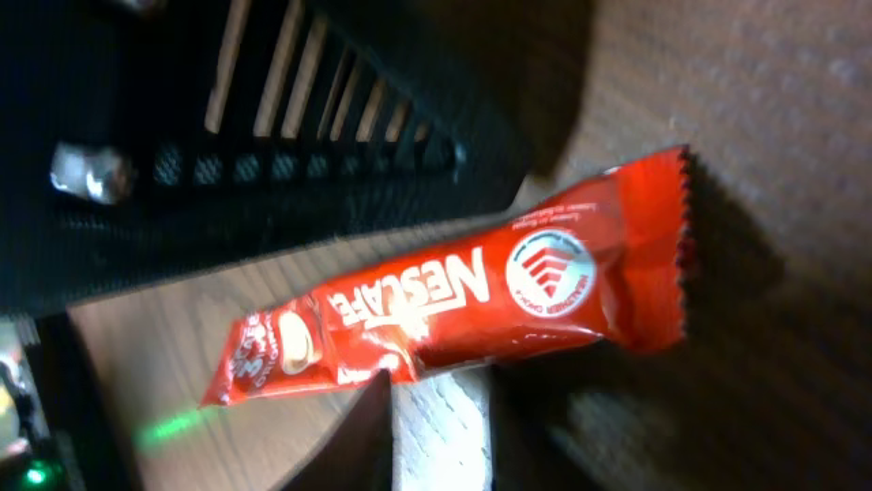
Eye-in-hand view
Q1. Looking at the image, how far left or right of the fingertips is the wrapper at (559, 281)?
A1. About 2.2 cm to the right, I think.

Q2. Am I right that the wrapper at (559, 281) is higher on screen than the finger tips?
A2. Yes.

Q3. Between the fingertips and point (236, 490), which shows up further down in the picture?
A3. Point (236, 490) is further down in the picture.

